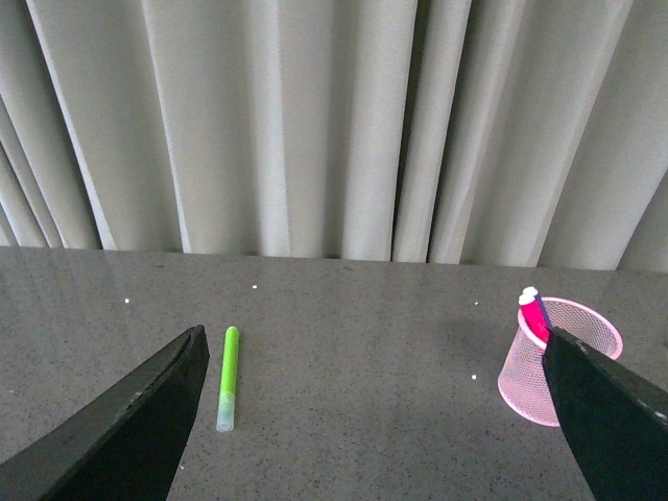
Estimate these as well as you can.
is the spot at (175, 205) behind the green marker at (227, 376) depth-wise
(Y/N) Y
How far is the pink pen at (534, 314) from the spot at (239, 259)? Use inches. Roughly 16.9 in.
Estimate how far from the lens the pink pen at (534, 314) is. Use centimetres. The pink pen at (534, 314) sits about 39.8 cm away.
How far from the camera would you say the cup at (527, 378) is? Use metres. It's roughly 0.405 m from the lens.
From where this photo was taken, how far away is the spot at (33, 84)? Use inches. Looks like 20.3 in.
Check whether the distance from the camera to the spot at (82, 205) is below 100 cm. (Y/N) Y
